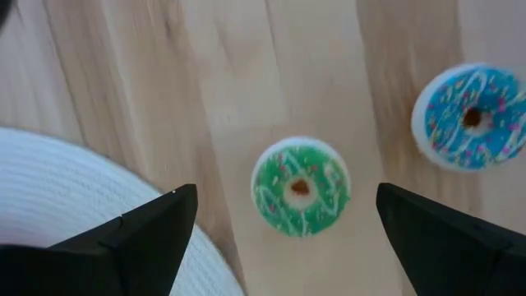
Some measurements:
Q: What forward distance along the approach axis separates the fingertips from the tiny blue donut @ x=470, y=117 in cm? Digits only.
A: 1.9
Q: In gripper coordinates, how is the white plate @ x=66, y=197 offset from the fingertips in cm? Digits only. Count right and down and forward as positive.
A: [-12.9, 2.5, 4.2]
Q: left or right for the tiny blue donut @ x=470, y=117
A: right
Q: How far is the tiny green-iced donut @ x=302, y=188 displaced sideways from the gripper fingers in cm? Digits only. Count right as positive.
A: 0.8
Q: Measured only along the gripper's pointing direction, how far away from the fingertips is the tiny green-iced donut @ x=302, y=188 in cm? Digits only.
A: 1.9
